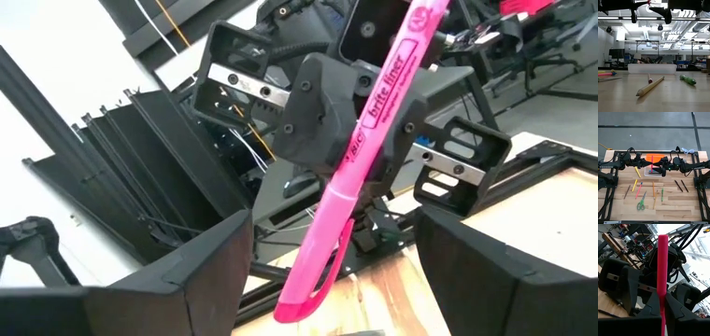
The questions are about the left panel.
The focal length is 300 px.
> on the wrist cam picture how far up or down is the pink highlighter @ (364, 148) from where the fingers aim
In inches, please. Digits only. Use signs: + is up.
+1.1
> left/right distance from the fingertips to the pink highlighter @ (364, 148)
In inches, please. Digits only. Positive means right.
+0.3
